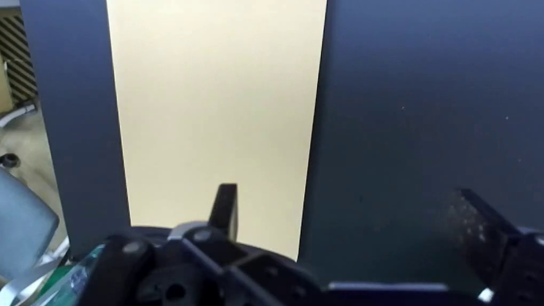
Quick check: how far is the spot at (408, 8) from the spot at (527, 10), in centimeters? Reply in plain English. Approximately 12.3 cm.
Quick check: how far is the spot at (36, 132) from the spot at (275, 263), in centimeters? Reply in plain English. Approximately 189.0 cm.
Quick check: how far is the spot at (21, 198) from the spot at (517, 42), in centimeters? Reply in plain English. Approximately 136.2 cm.
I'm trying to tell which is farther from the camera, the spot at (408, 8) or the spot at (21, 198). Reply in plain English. I think the spot at (21, 198).
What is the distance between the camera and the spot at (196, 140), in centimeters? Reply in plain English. The camera is 59.3 cm from the spot at (196, 140).
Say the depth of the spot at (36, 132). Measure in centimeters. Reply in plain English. Approximately 168.5 cm.
